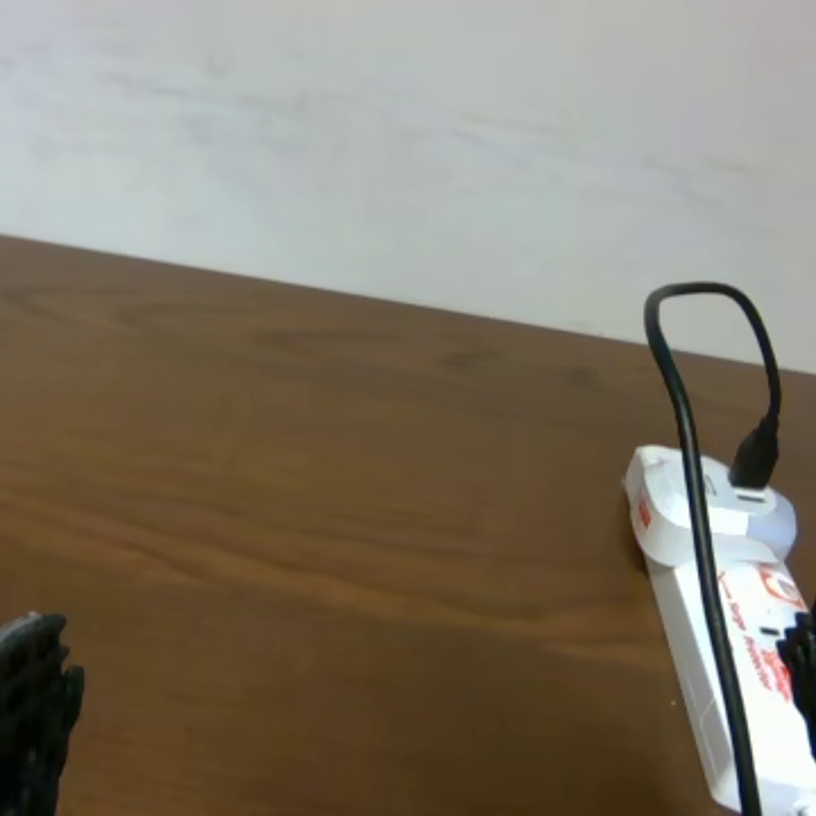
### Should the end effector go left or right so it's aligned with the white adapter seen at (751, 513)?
Going by the photo, right.

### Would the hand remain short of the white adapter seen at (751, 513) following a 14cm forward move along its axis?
yes

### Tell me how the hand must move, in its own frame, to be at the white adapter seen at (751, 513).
Shift 15.2cm right, 11.0cm down and 20.9cm forward.

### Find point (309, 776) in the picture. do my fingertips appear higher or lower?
The fingertips are higher in the picture.

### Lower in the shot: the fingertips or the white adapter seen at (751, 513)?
The fingertips are lower in the shot.

